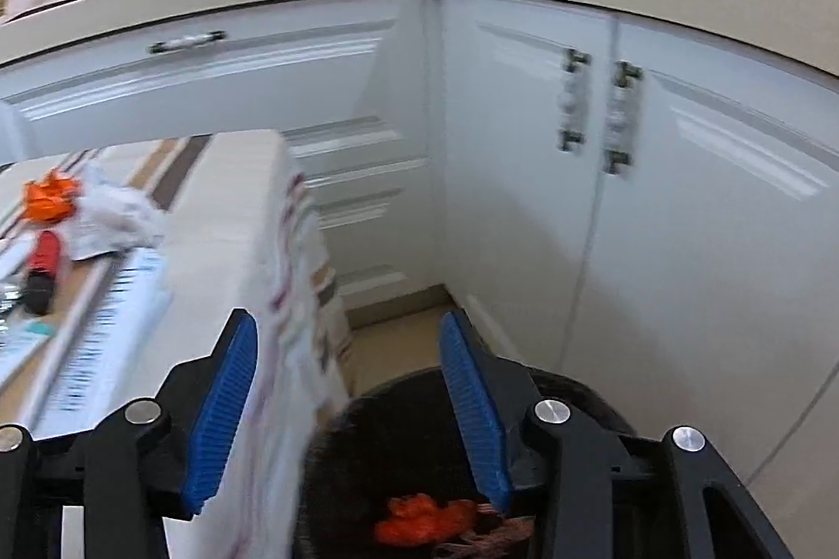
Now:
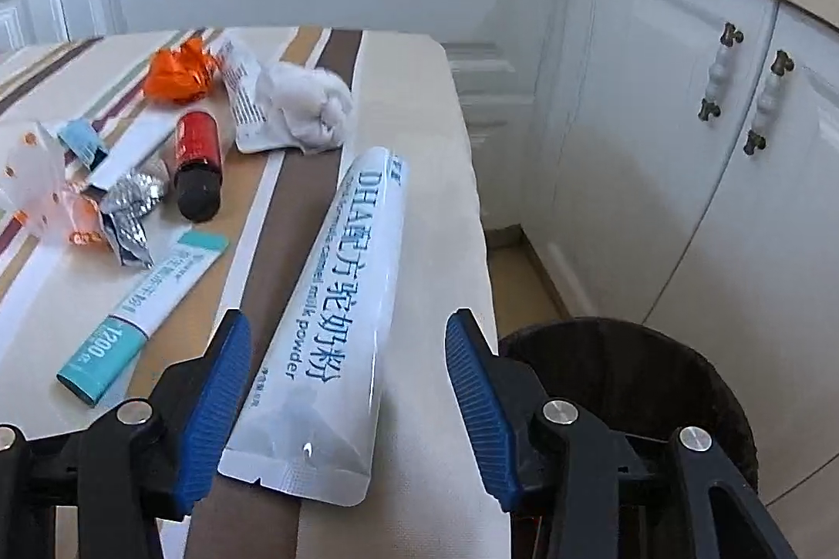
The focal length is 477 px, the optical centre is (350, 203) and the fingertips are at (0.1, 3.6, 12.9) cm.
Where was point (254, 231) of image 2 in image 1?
[73, 320]
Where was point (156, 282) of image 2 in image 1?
[3, 357]
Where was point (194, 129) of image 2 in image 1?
[41, 246]
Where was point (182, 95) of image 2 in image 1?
[49, 216]
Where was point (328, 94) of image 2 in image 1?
[129, 208]
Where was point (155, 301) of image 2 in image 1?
out of view
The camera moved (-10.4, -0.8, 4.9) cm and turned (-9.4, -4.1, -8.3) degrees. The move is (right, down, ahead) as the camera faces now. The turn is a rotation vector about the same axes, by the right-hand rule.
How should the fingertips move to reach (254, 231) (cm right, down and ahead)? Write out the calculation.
Match in image 1: (73, 320)
Lens distortion: too large to triangulate
Estimated depth ≈ 19.9 cm
Right of the camera = (x − centre x) × depth / focal length = (254 − 350) × 19.9 / 477 = -4.0 cm
Down from the camera = (y − centre y) × depth / focal length = (231 − 203) × 19.9 / 477 = 1.2 cm
From the fingertips = (right, down, depth) − fingertips = (-4.0, 1.2, 19.9) − (0.1, 3.6, 12.9) = (-4.1, -2.4, 7.0) cm
Between the fingers? no
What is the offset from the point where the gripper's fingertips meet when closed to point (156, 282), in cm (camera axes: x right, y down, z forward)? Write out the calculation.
Match in image 1: (3, 357)
Lens distortion: too large to triangulate
Estimated depth ≈ 16.5 cm
Right of the camera ≈ -7.2 cm
Down from the camera ≈ 2.9 cm
From the fingertips = (right, down, depth) − fingertips = (-7.2, 2.9, 16.5) − (0.1, 3.6, 12.9) = (-7.3, -0.7, 3.6) cm
Between the fingers? no
